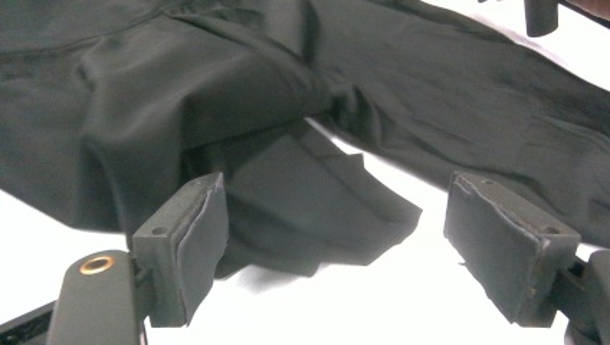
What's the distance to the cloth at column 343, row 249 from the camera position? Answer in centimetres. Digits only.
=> 15.4
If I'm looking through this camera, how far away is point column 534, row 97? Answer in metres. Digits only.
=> 0.258
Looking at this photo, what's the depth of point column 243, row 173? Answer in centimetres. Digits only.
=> 15.5
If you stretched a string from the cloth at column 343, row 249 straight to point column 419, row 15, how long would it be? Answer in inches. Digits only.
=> 9.9
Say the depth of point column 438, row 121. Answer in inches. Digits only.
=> 8.6
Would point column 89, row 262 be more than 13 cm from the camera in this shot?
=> No
